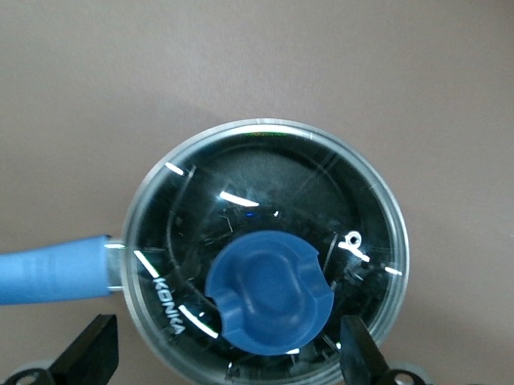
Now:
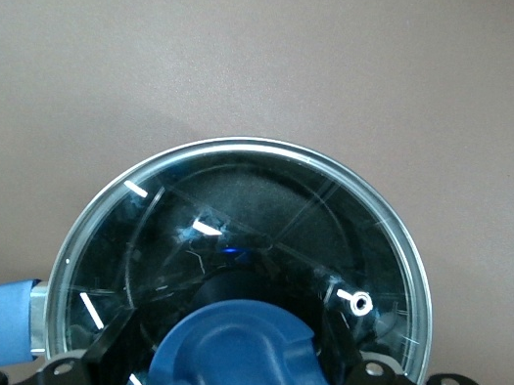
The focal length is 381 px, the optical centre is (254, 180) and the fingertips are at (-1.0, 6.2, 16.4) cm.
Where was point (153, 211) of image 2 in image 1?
[188, 186]
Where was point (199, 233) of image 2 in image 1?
[226, 201]
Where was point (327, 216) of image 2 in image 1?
[329, 183]
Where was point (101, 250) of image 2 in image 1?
[151, 218]
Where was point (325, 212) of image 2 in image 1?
[328, 180]
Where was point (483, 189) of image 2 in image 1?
[459, 156]
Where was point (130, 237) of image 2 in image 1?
[172, 207]
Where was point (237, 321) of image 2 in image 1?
[264, 247]
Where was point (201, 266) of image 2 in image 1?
[229, 226]
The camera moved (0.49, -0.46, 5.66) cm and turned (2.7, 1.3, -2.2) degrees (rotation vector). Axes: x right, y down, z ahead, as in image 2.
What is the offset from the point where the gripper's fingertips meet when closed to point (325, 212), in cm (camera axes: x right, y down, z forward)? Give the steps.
Same point in image 1: (328, 180)
Lens distortion: small, but there's too little parallax to triangulate reliably
Depth by eye ≈ 18.2 cm
Right of the camera = (x - centre x) · depth / focal length = (325 - 254) · 18.2 / 381 = 3.4 cm
Down from the camera = (y - centre y) · depth / focal length = (212 - 180) · 18.2 / 381 = 1.5 cm
Offset = (right, down, depth) - fingertips = (3.4, 1.5, 18.2) - (-1.0, 6.2, 16.4) = (4.4, -4.7, 1.8) cm
Is that point where the fingertips would close? no
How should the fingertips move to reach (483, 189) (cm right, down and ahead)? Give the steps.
Same point in image 1: (459, 156)
Lens distortion: small
With the camera's turn undone = (459, 156) rotated by (-2.7, -1.3, 2.2) degrees = (448, 182)
Disparity in x = 448 - 483 = -35 px
Pixels from centre = 448 - 254 = 194 px
Depth = (focal length · move right - pixels from centre · move ahead) / disparity = (381 · 0.49 - 194 · 5.66) / (-35) = (186.69 - 1098.04) / (-35) = -911.35 / (-35) = 26.0 cm
Right of the camera = (x - centre x) · depth / focal length = (483 - 254) · 26.0 / 381 = 15.6 cm
Down from the camera = (y - centre y) · depth / focal length = (189 - 180) · 26.0 / 381 = 0.6 cm
Offset = (right, down, depth) - fingertips = (15.6, 0.6, 26.0) - (-1.0, 6.2, 16.4) = (16.6, -5.6, 9.6) cm
Is that point where the fingertips would close? no
